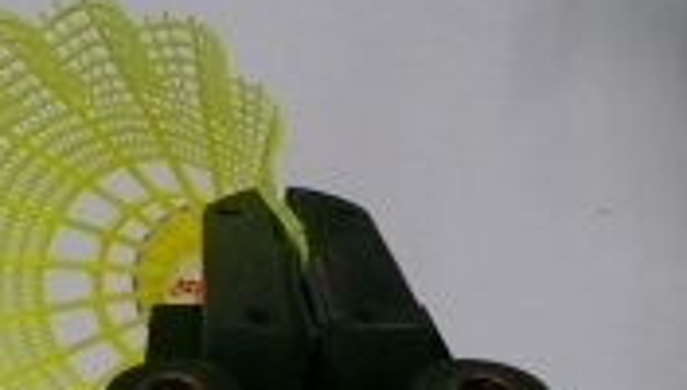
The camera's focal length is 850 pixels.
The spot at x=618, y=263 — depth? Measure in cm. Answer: 34.4 centimetres
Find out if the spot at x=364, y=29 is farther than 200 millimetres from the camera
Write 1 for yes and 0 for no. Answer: 1
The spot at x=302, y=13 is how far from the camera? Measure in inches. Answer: 17.8 inches
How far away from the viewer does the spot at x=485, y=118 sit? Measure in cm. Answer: 39.4 centimetres
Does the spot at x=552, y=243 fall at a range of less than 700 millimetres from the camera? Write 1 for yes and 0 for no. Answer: 1
